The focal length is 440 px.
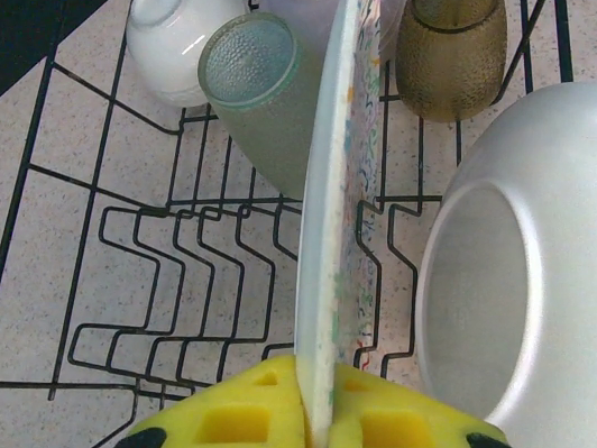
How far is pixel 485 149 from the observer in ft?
0.690

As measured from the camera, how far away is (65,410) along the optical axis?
37.1cm

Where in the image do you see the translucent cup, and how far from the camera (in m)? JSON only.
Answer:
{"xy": [259, 80], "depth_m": 0.222}

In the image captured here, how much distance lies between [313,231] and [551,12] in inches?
13.95

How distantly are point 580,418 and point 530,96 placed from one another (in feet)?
0.454

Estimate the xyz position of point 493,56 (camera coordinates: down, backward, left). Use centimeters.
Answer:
(-9.9, -25.4, -11.5)

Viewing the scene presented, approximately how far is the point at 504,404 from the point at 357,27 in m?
0.138

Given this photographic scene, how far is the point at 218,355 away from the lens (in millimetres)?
339

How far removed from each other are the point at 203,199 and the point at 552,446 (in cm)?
30.5

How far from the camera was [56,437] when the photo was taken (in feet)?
1.205

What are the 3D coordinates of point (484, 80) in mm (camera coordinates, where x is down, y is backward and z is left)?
(-89, -266, -115)

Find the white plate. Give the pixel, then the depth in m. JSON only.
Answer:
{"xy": [579, 270], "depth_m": 0.132}

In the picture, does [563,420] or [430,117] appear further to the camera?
[430,117]

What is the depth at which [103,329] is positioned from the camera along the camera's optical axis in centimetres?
38.0

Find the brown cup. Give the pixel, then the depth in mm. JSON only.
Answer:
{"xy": [451, 36], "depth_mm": 236}

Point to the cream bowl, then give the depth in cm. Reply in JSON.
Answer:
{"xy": [181, 18], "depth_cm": 33.0}

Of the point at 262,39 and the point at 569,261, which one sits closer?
the point at 569,261

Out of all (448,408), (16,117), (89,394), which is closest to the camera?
(448,408)

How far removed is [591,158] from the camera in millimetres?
140

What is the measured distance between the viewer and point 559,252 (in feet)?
0.459

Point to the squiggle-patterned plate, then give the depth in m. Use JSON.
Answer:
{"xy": [338, 180], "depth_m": 0.067}

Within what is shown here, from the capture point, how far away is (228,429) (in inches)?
2.79
